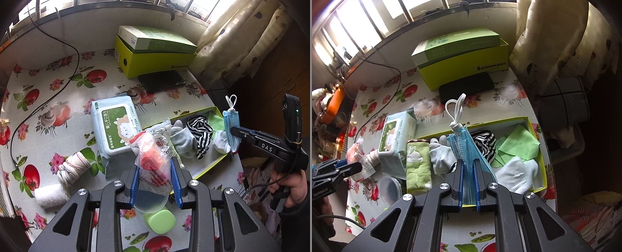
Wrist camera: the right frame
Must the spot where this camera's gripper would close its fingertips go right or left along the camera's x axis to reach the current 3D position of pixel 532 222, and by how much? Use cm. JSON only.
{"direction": "right", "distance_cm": 3.4}

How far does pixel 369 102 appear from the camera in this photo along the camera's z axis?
0.458 metres

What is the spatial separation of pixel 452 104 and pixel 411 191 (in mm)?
247

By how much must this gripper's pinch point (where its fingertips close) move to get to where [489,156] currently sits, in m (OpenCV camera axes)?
(0.041, 0.010, 0.085)

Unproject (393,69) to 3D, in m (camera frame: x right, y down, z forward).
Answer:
(-0.351, -0.296, 0.438)

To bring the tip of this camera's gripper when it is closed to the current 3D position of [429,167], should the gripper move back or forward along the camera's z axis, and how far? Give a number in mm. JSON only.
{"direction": "forward", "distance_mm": 103}

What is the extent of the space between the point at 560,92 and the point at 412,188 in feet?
2.147

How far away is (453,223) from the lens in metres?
0.199

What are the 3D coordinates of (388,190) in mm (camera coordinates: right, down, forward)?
(-173, 132, 200)

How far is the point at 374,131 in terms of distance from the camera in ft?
1.209

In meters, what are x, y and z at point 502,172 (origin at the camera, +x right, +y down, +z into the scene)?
(0.063, 0.071, 0.192)

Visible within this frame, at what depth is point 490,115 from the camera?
287mm

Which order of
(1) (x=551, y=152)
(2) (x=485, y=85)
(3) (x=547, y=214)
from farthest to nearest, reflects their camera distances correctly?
(1) (x=551, y=152) > (2) (x=485, y=85) > (3) (x=547, y=214)

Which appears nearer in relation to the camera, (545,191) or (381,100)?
(545,191)

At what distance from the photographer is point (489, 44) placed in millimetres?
258

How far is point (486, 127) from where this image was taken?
0.250m

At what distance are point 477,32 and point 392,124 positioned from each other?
0.349m

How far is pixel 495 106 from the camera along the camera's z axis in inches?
11.63

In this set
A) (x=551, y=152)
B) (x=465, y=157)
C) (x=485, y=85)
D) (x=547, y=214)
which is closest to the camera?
(x=547, y=214)

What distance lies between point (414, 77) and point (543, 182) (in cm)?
56.6

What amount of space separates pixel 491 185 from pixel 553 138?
58.4cm

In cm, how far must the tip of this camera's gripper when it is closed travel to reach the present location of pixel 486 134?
11.7

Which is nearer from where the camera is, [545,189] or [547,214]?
[547,214]

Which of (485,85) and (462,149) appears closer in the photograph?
(462,149)

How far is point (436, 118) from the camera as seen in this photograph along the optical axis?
0.319 metres

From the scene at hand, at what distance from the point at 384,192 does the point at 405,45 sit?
1.691 ft

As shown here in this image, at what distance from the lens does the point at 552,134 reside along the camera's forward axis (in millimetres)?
477
